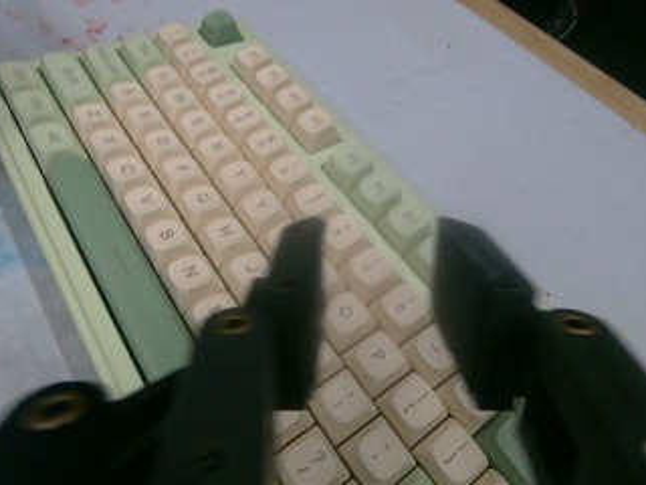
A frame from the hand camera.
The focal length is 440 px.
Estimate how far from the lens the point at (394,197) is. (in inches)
7.2 in
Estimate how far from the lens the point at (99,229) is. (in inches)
6.5 in
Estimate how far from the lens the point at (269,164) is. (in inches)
7.6 in
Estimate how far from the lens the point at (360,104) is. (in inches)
11.2 in
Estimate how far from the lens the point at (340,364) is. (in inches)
5.7 in
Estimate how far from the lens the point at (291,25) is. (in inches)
13.0 in
